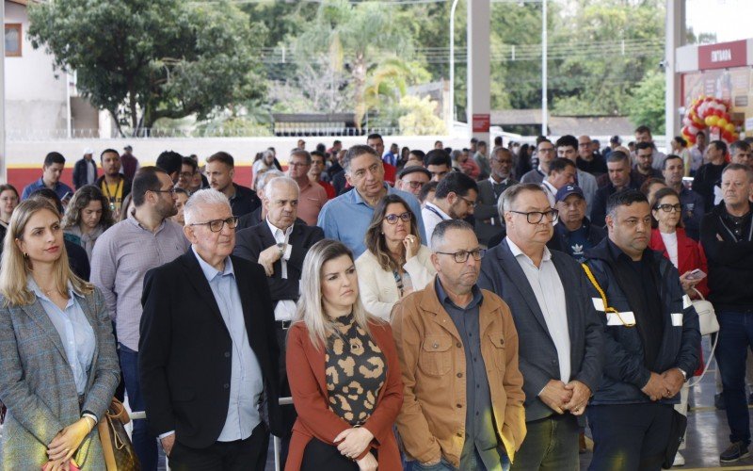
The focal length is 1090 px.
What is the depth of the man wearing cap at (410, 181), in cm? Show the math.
Endpoints: (401, 170), (428, 183)
Physical size ~ 23.5 cm
Size in pixels = sqrt((428 - 401)**2 + (183 - 170)**2) = 30 px
Distance from the camera = focal length * physical size / size in pixels = 1090 * 23.5 / 30 = 853.8 cm
